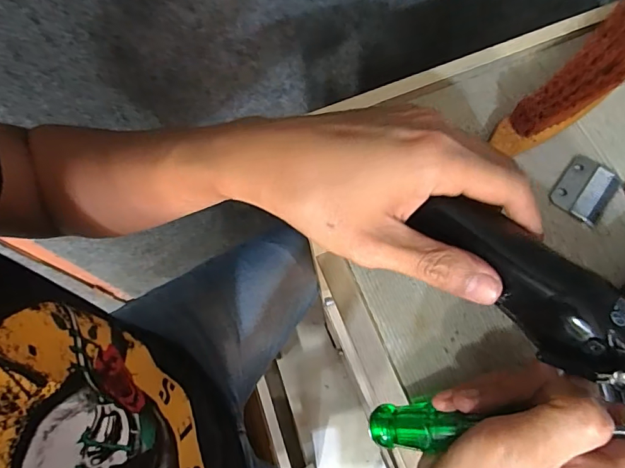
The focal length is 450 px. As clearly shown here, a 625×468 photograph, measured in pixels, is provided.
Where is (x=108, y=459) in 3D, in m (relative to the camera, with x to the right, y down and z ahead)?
(-0.136, 0.151, 0.296)

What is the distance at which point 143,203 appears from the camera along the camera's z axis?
1.021ft

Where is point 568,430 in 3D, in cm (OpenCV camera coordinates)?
(10.4, 8.0, 17.1)

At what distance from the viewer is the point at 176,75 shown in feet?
1.846

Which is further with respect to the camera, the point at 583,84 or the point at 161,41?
the point at 161,41

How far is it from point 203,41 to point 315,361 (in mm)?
842

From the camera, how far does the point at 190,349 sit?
1.844 ft

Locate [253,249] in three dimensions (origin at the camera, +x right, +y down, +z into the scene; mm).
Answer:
(-89, 25, 690)

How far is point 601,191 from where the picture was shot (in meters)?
0.313

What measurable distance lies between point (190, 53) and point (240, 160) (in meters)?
0.369

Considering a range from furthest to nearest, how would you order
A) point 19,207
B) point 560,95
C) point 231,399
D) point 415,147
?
point 231,399, point 19,207, point 560,95, point 415,147

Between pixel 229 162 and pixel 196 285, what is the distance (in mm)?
441

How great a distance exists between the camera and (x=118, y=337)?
352mm

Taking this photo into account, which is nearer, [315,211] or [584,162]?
[315,211]

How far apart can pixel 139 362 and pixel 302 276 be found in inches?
14.00

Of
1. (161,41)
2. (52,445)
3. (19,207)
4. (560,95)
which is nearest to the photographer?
(52,445)

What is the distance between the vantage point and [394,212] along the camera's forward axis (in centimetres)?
22.2

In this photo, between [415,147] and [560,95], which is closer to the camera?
[415,147]

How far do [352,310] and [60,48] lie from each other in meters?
0.429

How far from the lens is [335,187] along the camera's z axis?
0.216m

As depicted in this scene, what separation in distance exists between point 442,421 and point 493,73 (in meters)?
0.271

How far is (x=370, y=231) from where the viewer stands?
8.76 inches

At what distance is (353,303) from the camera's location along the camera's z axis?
0.575m
